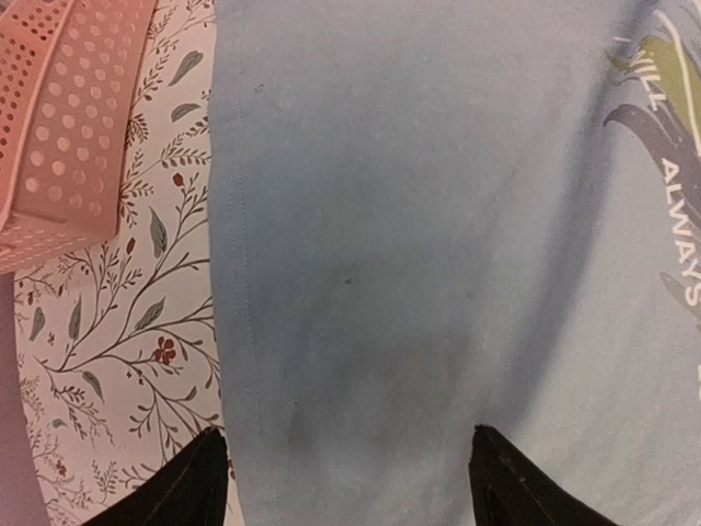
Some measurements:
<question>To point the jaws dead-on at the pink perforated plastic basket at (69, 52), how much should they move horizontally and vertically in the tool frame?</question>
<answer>Left by 167 mm; up by 131 mm</answer>
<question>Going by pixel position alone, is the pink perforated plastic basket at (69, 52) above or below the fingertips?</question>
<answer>Above</answer>
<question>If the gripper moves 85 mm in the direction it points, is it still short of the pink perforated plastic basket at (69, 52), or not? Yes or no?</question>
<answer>Yes</answer>
